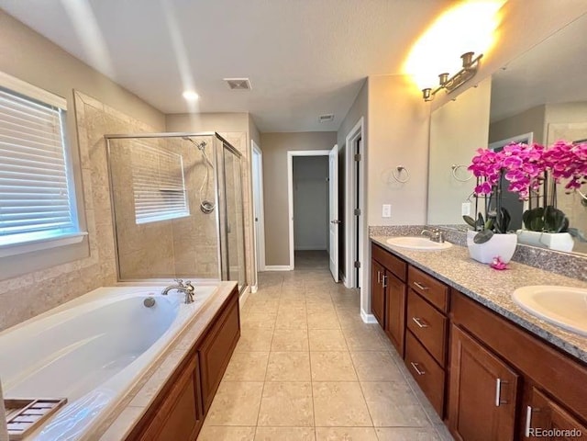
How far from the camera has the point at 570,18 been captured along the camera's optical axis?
1.17 metres

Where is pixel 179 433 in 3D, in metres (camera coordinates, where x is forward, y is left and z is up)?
(1.07, 0.49, -0.90)

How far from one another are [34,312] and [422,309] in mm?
2306

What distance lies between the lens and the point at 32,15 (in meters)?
1.44

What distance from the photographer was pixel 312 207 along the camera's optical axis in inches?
225

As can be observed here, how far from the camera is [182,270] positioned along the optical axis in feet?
9.27

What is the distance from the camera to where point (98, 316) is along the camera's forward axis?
168cm

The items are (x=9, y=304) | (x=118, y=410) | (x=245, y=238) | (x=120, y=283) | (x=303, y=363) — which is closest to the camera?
(x=118, y=410)

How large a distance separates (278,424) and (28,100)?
2.40 meters

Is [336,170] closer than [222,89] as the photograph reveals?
No

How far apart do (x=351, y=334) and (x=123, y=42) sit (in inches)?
113

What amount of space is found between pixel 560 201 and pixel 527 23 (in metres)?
1.01

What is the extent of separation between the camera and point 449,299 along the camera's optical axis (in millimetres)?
1181

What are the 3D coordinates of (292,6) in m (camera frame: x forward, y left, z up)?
(1.45, 0.01, 1.23)

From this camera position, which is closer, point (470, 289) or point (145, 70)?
point (470, 289)

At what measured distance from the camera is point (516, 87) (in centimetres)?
147

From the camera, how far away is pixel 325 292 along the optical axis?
3250mm

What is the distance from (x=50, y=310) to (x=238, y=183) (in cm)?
204

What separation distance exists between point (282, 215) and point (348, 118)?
1763 mm

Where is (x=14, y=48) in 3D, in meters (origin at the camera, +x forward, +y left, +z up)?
(1.45, 1.61, 0.99)

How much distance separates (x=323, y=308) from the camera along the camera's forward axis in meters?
2.80

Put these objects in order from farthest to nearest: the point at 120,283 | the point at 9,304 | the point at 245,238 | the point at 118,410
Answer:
the point at 245,238
the point at 120,283
the point at 9,304
the point at 118,410

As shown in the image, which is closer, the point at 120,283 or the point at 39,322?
the point at 39,322
